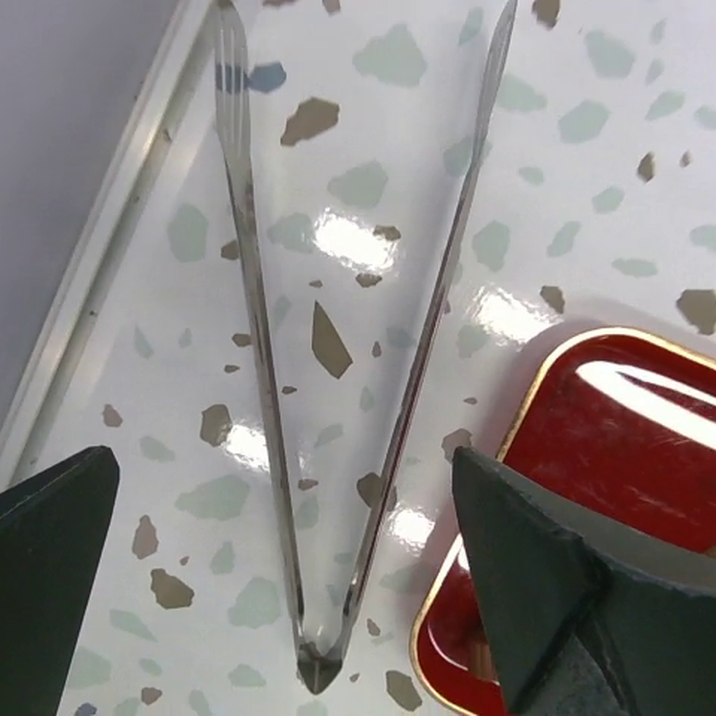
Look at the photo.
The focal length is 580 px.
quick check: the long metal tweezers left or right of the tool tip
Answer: right
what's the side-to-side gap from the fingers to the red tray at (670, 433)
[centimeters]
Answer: right: 15.0 centimetres
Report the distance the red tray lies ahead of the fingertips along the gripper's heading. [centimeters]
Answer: 5.0 centimetres
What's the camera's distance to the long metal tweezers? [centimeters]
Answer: 26.1 centimetres
